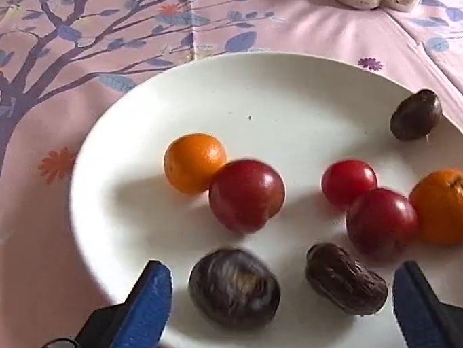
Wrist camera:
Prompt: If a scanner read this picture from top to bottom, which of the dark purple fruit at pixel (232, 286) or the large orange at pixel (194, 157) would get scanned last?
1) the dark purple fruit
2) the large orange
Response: 1

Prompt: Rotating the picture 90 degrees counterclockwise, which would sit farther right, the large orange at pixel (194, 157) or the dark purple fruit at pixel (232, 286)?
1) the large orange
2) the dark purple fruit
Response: 2

